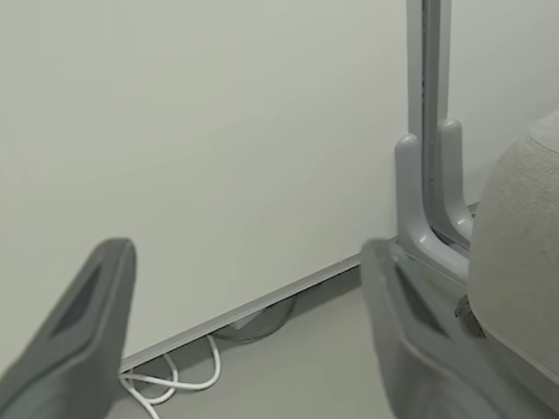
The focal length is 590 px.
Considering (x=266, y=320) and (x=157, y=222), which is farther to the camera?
(x=266, y=320)

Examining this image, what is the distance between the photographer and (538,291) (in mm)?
566

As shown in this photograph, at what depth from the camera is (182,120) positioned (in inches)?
26.27

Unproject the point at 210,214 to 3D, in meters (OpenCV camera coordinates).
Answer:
(-0.086, 0.006, 0.734)

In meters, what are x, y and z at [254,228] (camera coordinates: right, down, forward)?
(-0.032, 0.024, 0.775)

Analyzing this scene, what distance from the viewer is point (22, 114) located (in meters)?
0.580

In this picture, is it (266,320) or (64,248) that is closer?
(64,248)

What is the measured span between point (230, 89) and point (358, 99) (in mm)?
189

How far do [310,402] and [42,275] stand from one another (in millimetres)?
369

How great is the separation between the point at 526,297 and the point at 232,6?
433mm

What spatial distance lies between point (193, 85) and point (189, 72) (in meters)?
0.016

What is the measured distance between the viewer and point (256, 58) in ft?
2.240

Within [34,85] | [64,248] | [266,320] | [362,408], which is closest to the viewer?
[34,85]

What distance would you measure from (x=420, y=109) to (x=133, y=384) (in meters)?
0.563

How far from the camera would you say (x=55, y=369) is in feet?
0.253

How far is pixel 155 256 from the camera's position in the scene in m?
0.716

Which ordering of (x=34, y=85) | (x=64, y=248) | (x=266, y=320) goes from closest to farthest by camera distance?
(x=34, y=85), (x=64, y=248), (x=266, y=320)

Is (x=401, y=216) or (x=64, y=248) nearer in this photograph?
(x=64, y=248)

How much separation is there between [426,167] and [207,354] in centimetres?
43.2

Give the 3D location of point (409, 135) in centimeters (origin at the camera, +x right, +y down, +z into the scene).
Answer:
(18.7, -10.6, 84.3)

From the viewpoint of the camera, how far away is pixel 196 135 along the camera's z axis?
683 millimetres

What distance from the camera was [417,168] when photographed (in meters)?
0.870

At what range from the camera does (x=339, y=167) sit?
805 millimetres
